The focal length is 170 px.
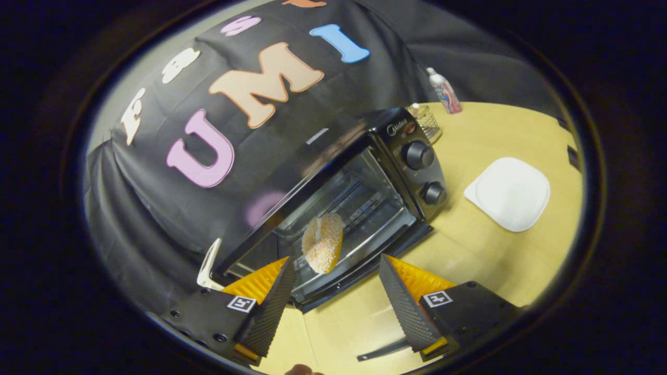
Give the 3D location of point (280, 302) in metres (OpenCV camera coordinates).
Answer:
(-0.038, 0.083, 0.088)

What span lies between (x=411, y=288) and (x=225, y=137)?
0.681 m

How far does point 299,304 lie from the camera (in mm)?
210

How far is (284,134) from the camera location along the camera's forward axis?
1.829 feet

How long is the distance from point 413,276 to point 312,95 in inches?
25.68

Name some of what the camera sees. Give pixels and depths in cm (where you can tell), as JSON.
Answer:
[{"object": "white plate", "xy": [507, 194]}, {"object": "tabletop", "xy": [484, 250]}, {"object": "bottle", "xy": [445, 92], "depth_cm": 35.2}, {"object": "food", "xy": [323, 243]}, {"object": "wire basket", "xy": [428, 122]}, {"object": "toaster oven", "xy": [359, 192]}]

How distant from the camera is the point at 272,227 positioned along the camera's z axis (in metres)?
0.153

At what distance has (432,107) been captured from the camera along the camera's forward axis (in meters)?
0.537

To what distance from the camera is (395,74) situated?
0.555m

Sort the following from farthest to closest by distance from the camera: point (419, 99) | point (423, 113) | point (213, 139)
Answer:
point (419, 99), point (213, 139), point (423, 113)

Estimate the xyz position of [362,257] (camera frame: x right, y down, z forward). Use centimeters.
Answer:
(3.5, 10.2, 22.6)

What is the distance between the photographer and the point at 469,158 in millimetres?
264

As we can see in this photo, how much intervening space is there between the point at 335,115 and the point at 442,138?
1.291 feet

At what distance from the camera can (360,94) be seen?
56.6 centimetres

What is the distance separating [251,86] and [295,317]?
2.508 feet

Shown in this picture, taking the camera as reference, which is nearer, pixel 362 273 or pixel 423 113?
pixel 362 273

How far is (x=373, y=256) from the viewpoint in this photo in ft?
0.712

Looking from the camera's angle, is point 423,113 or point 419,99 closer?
point 423,113
